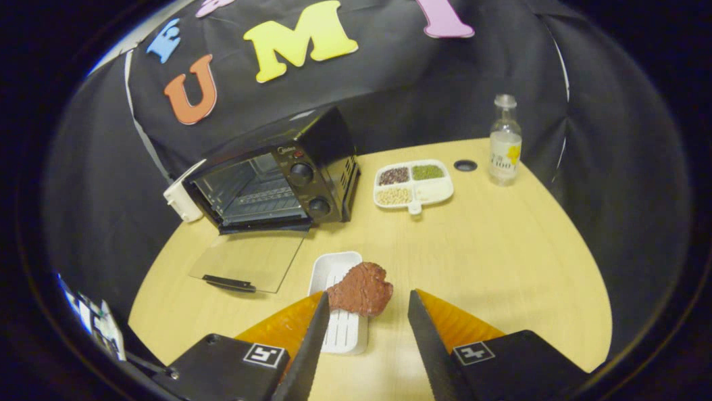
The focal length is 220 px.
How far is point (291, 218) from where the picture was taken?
415mm

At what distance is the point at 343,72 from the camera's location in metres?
0.55

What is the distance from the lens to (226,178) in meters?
0.50

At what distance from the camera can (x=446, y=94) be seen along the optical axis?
55.9 cm

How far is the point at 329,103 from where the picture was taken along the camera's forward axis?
62.1 cm

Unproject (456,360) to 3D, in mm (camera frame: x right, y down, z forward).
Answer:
(38, 71, 54)

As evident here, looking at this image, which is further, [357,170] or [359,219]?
[357,170]

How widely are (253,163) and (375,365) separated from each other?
63.4cm

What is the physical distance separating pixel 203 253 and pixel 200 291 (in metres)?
0.14

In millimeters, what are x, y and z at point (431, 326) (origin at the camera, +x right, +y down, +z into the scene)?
(38, 74, 89)

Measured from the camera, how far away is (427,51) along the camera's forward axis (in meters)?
0.47

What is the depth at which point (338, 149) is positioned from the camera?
434 mm

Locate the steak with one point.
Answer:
[361, 289]

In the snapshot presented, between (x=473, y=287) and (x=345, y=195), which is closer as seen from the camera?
(x=473, y=287)

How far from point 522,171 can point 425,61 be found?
1.492ft

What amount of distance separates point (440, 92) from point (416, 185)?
402 millimetres

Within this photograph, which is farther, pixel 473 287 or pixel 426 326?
pixel 473 287

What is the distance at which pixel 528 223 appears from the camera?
27.3 centimetres
